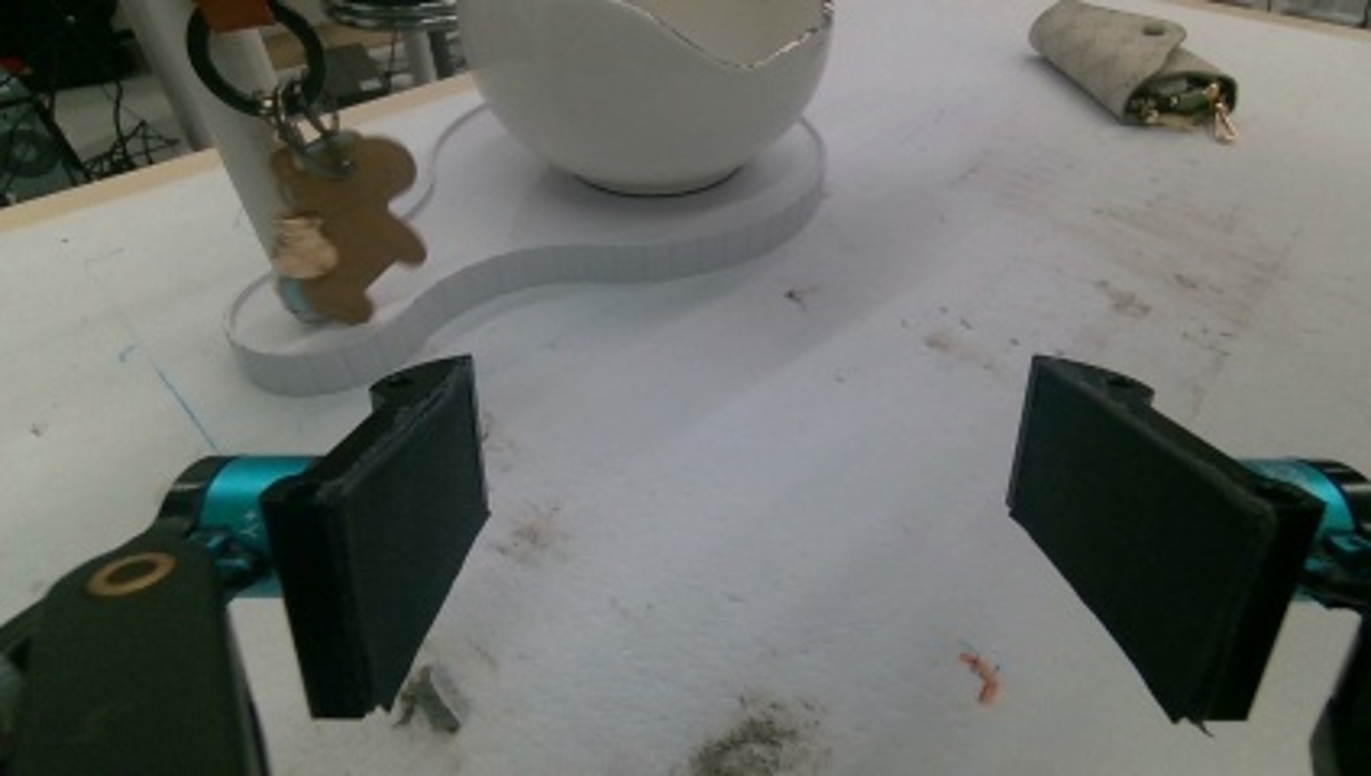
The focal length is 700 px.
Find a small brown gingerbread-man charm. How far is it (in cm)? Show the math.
Location: (344, 237)
Opposite edges: (346, 134), (353, 321)
Size in the image = sqrt((353 - 346)**2 + (321 - 134)**2) = 187 px
Real size ~ 5.3 cm
Depth = focal length * real size / size in the image = 700 * 5.3 / 187 = 19.8 cm
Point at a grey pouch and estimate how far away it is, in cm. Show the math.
Location: (1117, 50)
Opposite edges: (1033, 47), (1236, 90)
Size in the image = sqrt((1236 - 1033)**2 + (90 - 47)**2) = 208 px
Real size ~ 10.7 cm
Depth = focal length * real size / size in the image = 700 * 10.7 / 208 = 36.0 cm
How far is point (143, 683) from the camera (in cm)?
4.9
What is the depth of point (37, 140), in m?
1.178
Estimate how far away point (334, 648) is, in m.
0.069
